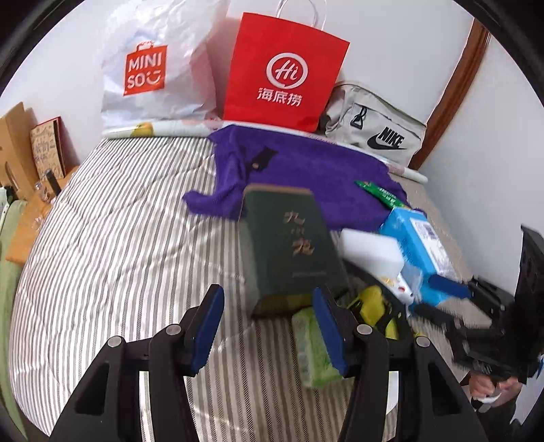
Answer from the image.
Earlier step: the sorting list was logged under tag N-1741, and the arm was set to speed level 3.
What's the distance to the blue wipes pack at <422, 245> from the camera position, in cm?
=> 23 centimeters
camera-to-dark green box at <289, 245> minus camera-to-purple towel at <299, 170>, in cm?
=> -19 centimeters
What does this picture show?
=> Black gripper fingers reach over a striped bed holding a purple cloth, shopping bags, a dark green box and assorted small packages.
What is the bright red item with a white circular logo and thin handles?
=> A shopping bag
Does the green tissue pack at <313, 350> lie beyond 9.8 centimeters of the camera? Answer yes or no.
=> Yes
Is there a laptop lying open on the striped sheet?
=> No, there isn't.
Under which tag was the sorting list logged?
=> The sorting list was logged under tag N-1741.
